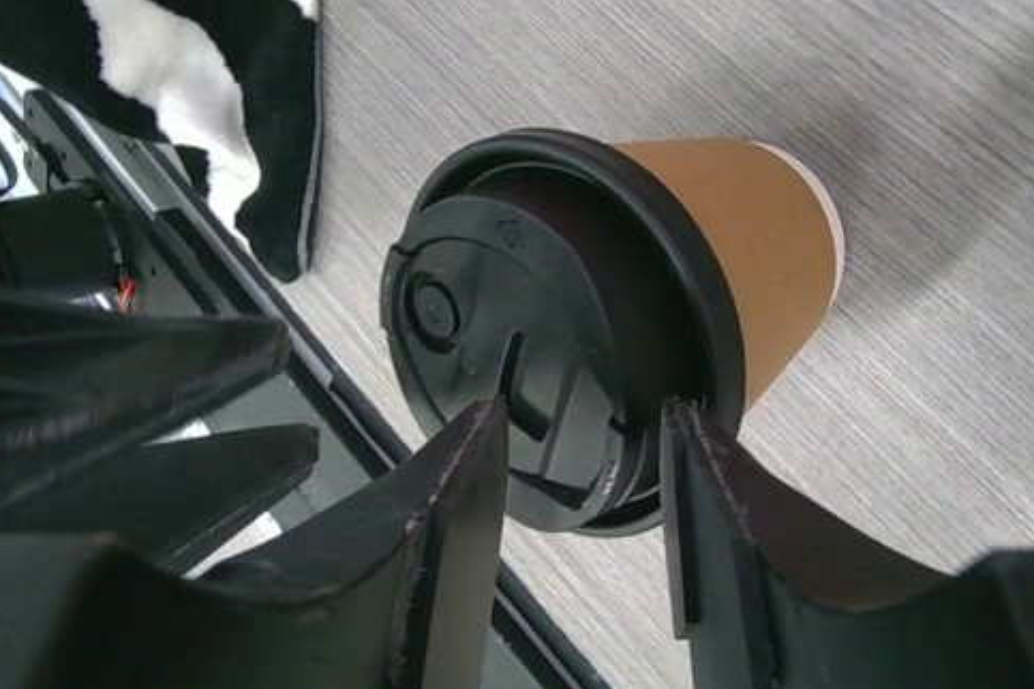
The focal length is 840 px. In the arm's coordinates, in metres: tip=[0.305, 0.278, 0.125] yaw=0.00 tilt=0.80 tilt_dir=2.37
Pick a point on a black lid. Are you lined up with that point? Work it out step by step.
Black lid: at (551, 281)
Spot straight below the gripper: (598, 415)
Error right in the picture ≈ -0.011 m
Error up in the picture ≈ 0.023 m
Picture right, in the arm's axes = (cos(yaw), sin(yaw)) = (cos(0.00), sin(0.00)) = (1.000, 0.000)
Picture up, in the arm's axes = (-sin(yaw), cos(yaw)) = (0.000, 1.000)
Move = error right × picture right + error up × picture up = -0.011 × (1.000, 0.000) + 0.023 × (0.000, 1.000) = (-0.011, 0.023) m
Goal = tip + move = (0.305, 0.278) + (-0.011, 0.023) = (0.294, 0.301) m
Length of the move = √((-0.011)² + 0.023²) = 0.025 m
Lined up (within 0.02 m)? 0.025 ≥ 0.02, so no
